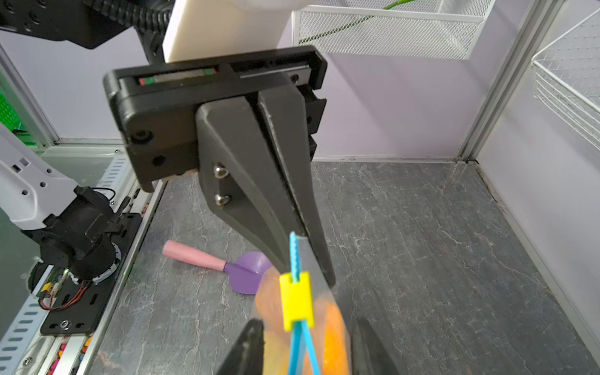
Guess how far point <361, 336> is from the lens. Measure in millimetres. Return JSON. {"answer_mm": 89}
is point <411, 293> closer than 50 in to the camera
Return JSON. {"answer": true}
